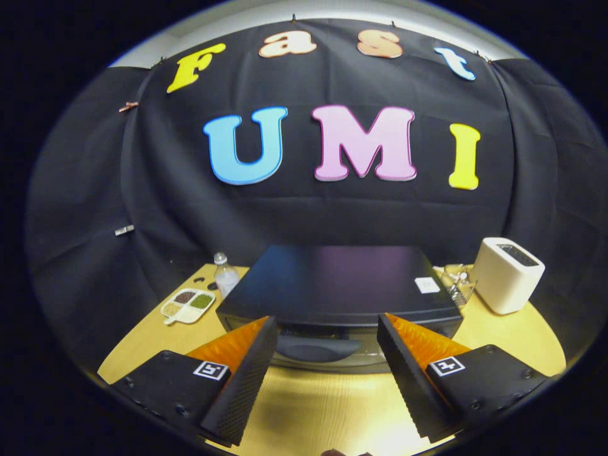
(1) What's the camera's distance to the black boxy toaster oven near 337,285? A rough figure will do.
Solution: 28 cm
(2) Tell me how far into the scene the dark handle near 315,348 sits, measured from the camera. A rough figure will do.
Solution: 19 cm
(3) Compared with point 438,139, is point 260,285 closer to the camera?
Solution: yes
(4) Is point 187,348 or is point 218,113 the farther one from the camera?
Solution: point 218,113
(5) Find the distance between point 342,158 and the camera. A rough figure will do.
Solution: 66 cm
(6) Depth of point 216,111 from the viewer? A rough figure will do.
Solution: 62 cm
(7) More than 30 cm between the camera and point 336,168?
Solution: yes
